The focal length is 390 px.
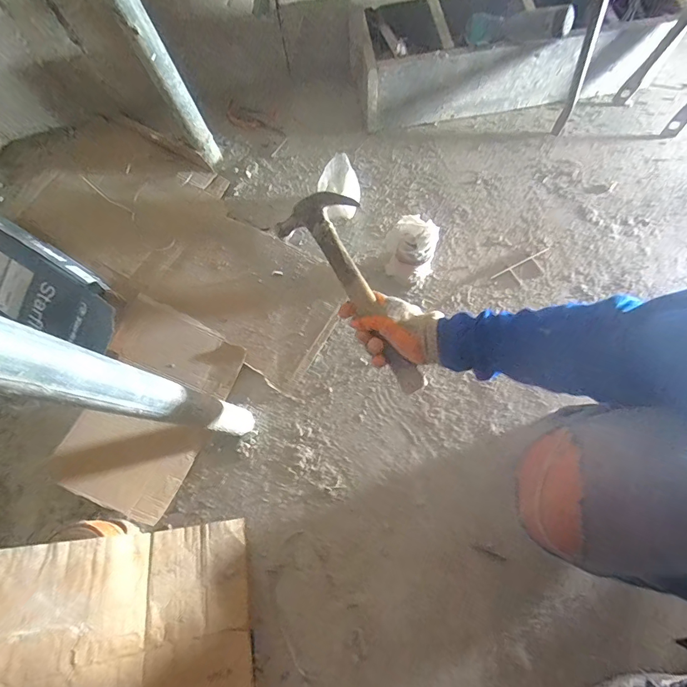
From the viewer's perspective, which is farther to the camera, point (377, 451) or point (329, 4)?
point (329, 4)

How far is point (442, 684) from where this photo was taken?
557 millimetres

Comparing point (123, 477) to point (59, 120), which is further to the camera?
point (59, 120)

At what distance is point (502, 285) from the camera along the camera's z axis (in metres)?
0.743

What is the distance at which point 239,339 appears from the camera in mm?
735

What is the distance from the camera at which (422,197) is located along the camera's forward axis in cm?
81.6

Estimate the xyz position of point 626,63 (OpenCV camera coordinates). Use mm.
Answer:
(573, -566, 782)

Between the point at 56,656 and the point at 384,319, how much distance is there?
0.582 m

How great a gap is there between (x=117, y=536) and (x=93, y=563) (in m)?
0.041

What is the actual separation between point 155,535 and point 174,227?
1.919 ft

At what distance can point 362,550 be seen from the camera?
2.031 feet

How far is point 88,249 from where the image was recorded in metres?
0.811

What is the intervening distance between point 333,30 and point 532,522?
37.74 inches

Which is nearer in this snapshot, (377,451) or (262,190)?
(377,451)

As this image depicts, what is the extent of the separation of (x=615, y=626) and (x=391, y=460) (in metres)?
0.384

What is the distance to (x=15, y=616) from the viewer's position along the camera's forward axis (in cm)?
47.4

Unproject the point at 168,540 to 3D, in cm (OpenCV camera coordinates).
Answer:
(-26.9, 30.2, 59.3)

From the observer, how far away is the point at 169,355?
703mm

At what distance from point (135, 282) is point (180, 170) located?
275 mm

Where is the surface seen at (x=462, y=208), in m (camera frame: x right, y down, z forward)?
(0.247, -0.279, 0.801)

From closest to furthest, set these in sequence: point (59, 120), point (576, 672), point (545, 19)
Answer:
point (576, 672), point (545, 19), point (59, 120)

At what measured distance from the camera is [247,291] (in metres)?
0.767

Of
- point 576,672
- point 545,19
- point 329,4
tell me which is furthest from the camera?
point 329,4
